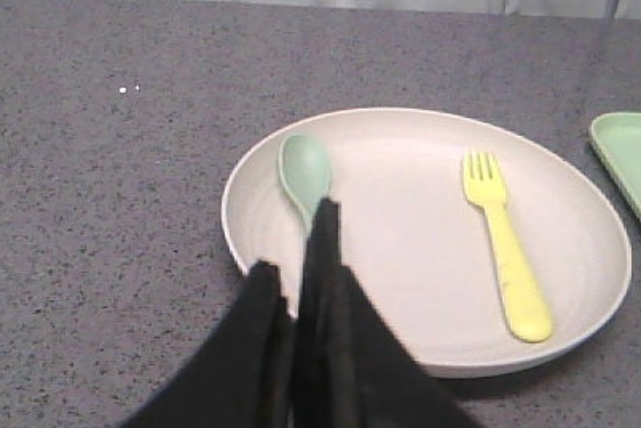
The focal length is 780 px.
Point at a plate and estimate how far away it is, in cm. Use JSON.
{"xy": [415, 240], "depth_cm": 46.1}
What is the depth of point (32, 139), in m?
0.53
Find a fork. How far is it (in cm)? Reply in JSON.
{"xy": [528, 320], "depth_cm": 40.2}
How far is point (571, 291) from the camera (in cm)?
42.5
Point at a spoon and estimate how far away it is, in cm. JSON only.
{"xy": [305, 170], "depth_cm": 48.6}
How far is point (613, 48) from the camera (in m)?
0.71
